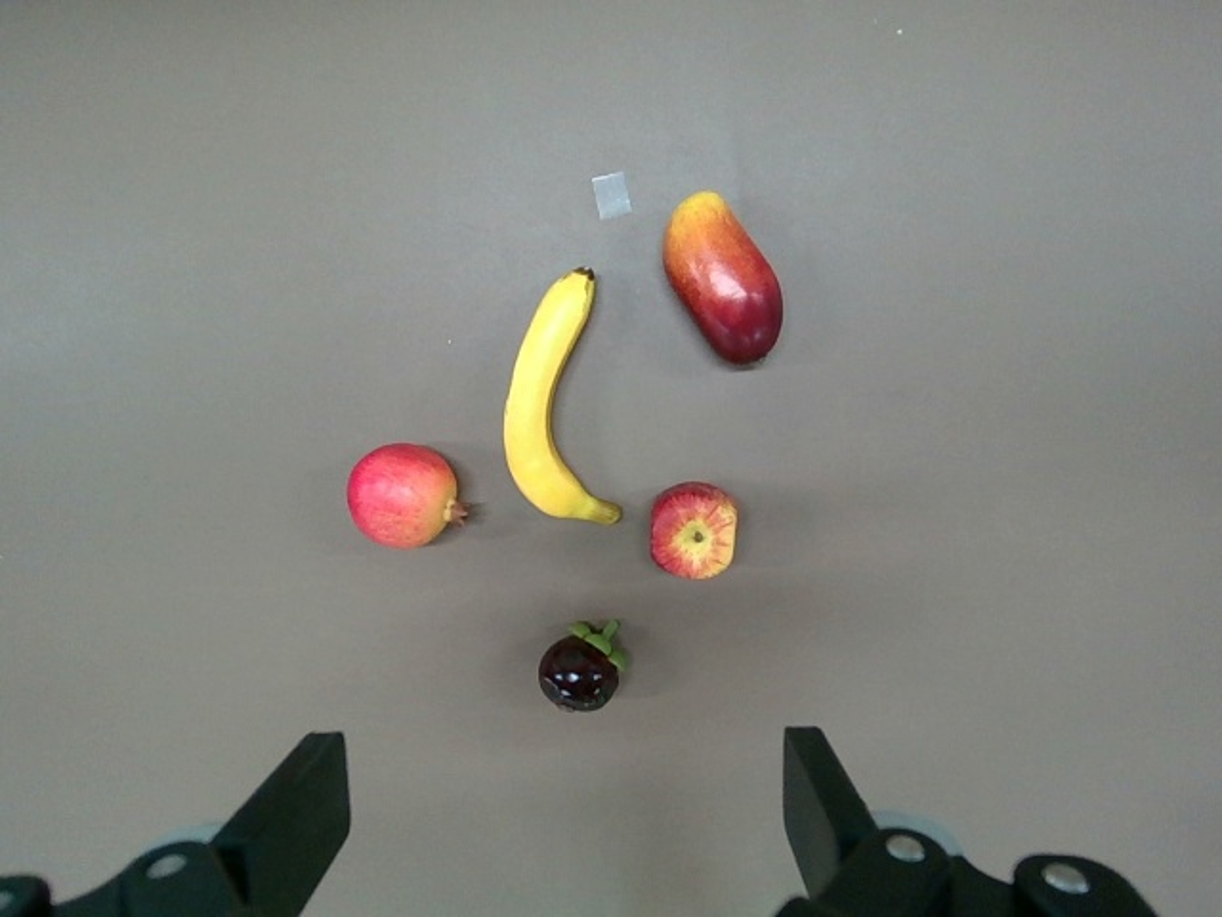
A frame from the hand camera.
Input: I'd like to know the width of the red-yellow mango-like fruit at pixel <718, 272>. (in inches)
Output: 2.4 inches
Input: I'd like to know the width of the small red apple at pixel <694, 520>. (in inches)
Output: 2.2 inches
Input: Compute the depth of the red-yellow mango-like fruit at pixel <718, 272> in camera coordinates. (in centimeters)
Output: 48.9 centimeters
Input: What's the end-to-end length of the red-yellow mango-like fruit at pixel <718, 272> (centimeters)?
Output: 11.6 centimeters
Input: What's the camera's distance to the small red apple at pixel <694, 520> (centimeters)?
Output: 51.0 centimeters
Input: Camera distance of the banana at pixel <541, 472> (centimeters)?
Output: 53.9 centimeters
